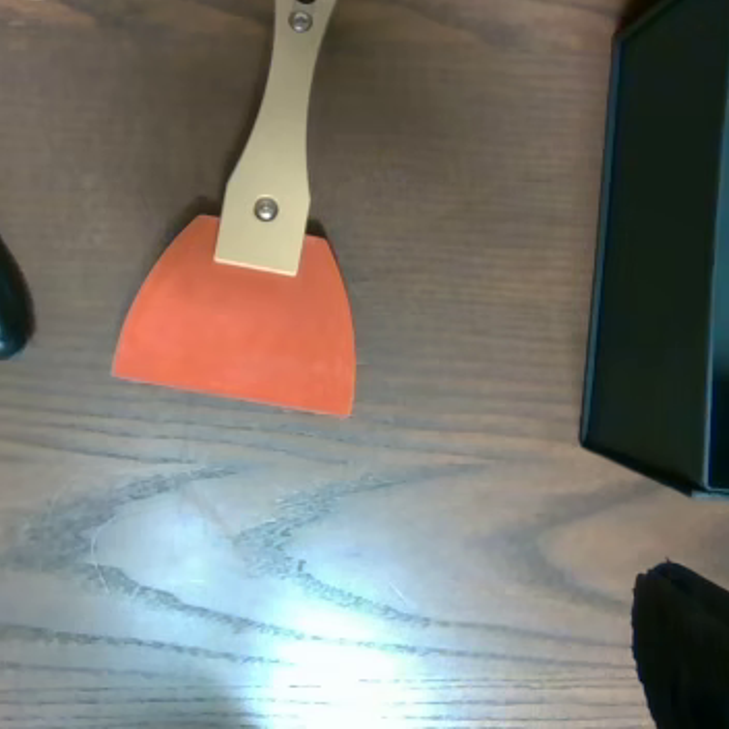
In the image, the sideways direction toward the beige handle at (268, 193) for the gripper is left.
With the camera unmoved, the horizontal direction the orange scraper at (239, 317) must move in to be centred is right.
